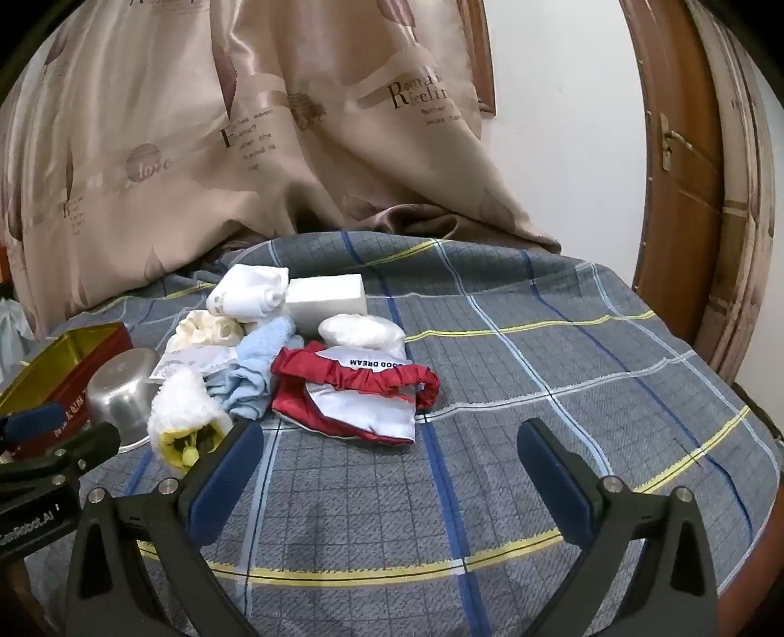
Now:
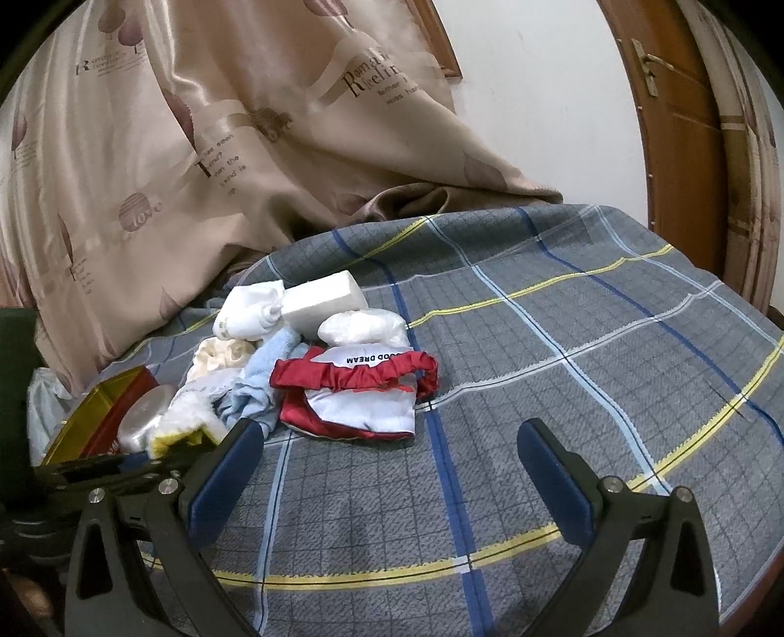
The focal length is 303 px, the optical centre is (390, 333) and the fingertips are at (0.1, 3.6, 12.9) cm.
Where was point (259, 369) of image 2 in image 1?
[256, 352]
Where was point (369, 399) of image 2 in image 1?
[374, 403]
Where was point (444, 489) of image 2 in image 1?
[441, 496]
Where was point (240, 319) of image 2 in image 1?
[239, 297]
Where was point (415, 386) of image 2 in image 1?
[414, 398]
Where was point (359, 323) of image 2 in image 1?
[366, 327]
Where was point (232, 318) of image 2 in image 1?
[230, 295]
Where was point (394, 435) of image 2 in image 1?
[395, 441]
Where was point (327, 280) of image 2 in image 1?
[338, 279]
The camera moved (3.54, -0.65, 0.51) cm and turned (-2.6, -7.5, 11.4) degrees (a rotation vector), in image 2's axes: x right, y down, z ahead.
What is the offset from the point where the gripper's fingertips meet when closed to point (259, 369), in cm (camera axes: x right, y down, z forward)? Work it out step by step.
Match in image 1: (256, 352)
Lens distortion: small
With the camera's turn undone = (256, 352) rotated by (2.6, 7.5, -11.4) degrees = (306, 359)
Parallax in x = 306 - 259 = 47 px
Pixels from centre = 306 - 390 = -84 px
Depth = (focal length * move right - pixels from centre * move ahead) / parallax = (303 * 3.54 - (-84) * 0.51) / 47 = (1072.62 - (-42.84)) / 47 = 1115.46 / 47 = 23.7 cm
Right of the camera: about -11.0 cm
Down from the camera: about 3.0 cm
From the fingertips = (right, down, depth) - fingertips = (-11.0, 3.0, 23.7) - (0.1, 3.6, 12.9) = (-11.1, -0.6, 10.8) cm
Is that point where the fingertips would close? no
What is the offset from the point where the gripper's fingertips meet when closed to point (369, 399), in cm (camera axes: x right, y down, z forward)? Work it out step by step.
Match in image 1: (374, 403)
Lens distortion: small
With the camera's turn undone = (374, 403) rotated by (2.6, 7.5, -11.4) degrees = (426, 387)
Parallax in x = 426 - 369 = 57 px
Pixels from centre = 426 - 390 = 36 px
Depth = (focal length * move right - pixels from centre * move ahead) / parallax = (303 * 3.54 - 36 * 0.51) / 57 = (1072.62 - 18.36) / 57 = 1054.26 / 57 = 18.5 cm
Right of the camera = (x - centre x) * depth / focal length = (369 - 390) * 18.5 / 303 = -1.3 cm
Down from the camera = (y - centre y) * depth / focal length = (399 - 333) * 18.5 / 303 = 4.0 cm
From the fingertips = (right, down, depth) - fingertips = (-1.3, 4.0, 18.5) - (0.1, 3.6, 12.9) = (-1.4, 0.4, 5.6) cm
Is that point where the fingertips would close? no
